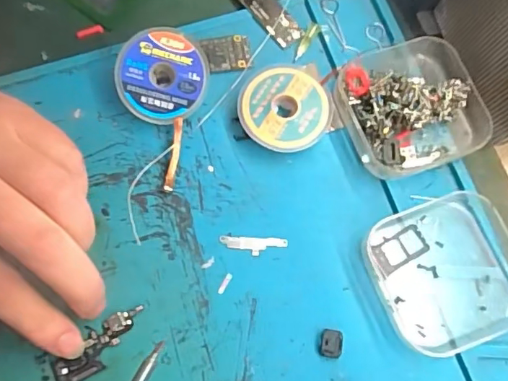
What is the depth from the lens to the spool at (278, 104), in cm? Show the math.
Opposite edges: (236, 109), (331, 109)
Real size across the view ≈ 4.7 cm
Apparent size = 331 - 236 = 95 px
Focal length ≈ 500 px
Depth = focal length · real size / apparent size = 500 · 4.7 / 95 = 24.7 cm
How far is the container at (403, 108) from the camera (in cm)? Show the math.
Opposite edges: (349, 137), (471, 79)
Real size across the view ≈ 6.7 cm
Apparent size = √((471 - 349)² + (137 - 79)²) = 135 px
Depth = focal length · real size / apparent size = 500 · 6.7 / 135 = 24.8 cm
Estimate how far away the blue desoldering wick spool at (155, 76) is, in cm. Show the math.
Opposite edges: (161, 28), (161, 125)
Real size across the view ≈ 4.9 cm
Apparent size = 125 - 28 = 97 px
Depth = focal length · real size / apparent size = 500 · 4.9 / 97 = 25.3 cm
